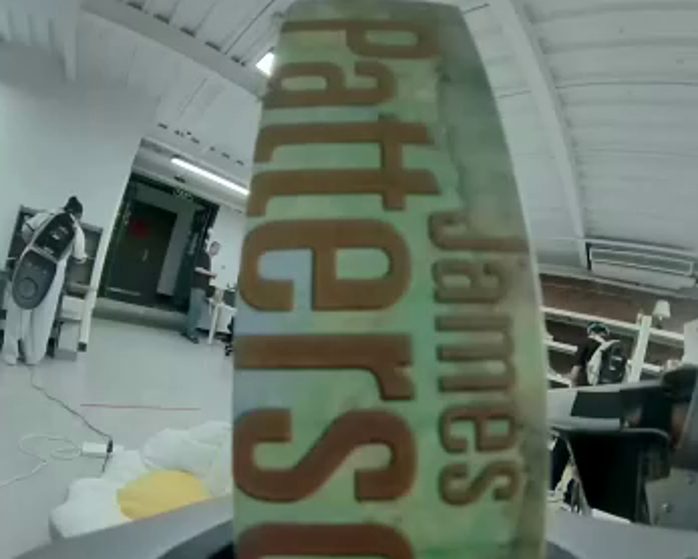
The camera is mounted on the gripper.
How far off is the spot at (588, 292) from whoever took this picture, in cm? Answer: 385.2
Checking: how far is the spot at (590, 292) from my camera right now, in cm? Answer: 383.5
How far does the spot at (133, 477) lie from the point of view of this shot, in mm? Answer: 920
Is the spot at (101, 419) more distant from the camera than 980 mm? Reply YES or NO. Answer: YES
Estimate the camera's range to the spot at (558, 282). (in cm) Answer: 419.4
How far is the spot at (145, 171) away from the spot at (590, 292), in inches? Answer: 293.2
